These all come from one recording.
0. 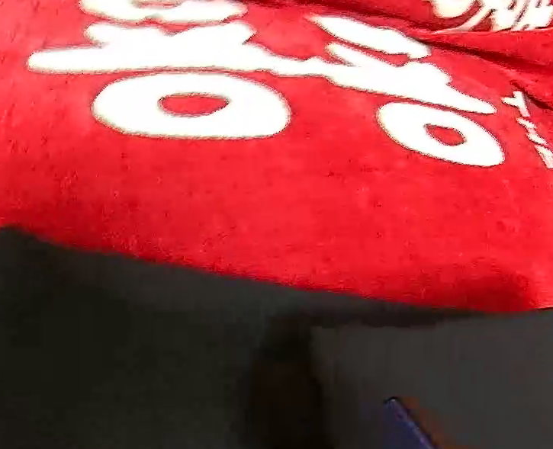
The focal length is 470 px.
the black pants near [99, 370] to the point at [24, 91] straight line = 19 cm.
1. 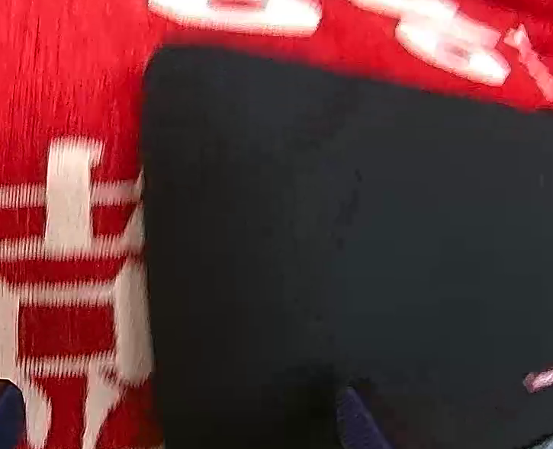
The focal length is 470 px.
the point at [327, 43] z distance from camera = 31 cm.
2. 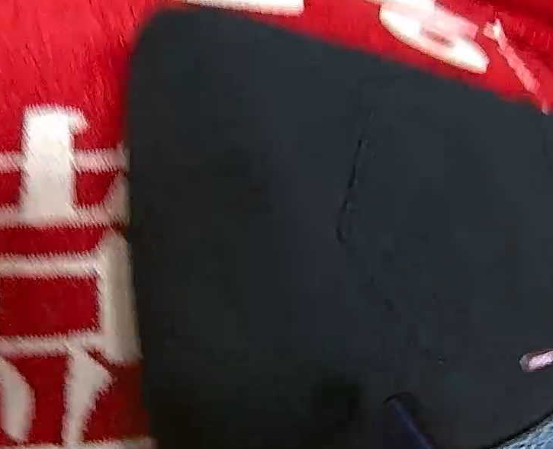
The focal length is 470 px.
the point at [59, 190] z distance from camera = 17 cm.
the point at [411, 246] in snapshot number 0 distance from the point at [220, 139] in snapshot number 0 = 13 cm.
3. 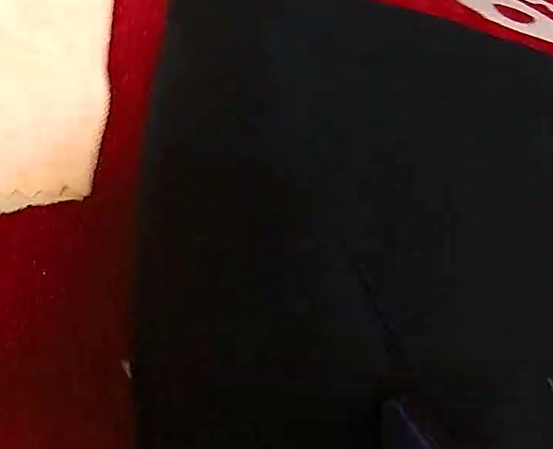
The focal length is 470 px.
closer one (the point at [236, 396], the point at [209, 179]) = The point at [236, 396].
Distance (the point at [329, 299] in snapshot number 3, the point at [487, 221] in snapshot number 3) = 6 cm.
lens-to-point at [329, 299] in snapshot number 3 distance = 12 cm.
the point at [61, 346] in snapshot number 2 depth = 15 cm.
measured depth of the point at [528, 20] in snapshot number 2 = 52 cm.
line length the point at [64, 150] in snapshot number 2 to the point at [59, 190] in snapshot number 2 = 2 cm.
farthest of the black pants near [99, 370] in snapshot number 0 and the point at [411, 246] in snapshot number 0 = The point at [411, 246] in snapshot number 0.
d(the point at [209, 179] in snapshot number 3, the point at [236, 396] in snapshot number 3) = 6 cm.
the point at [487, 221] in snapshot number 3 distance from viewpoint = 14 cm.
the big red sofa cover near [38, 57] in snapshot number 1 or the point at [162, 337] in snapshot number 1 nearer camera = The point at [162, 337] in snapshot number 1.
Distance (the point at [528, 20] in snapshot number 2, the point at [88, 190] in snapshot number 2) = 59 cm.
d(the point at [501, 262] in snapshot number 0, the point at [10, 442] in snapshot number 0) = 30 cm.
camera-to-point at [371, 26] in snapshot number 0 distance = 41 cm.
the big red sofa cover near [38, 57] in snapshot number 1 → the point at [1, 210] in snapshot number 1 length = 10 cm.
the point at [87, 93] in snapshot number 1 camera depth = 22 cm.
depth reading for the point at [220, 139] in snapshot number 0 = 27 cm.
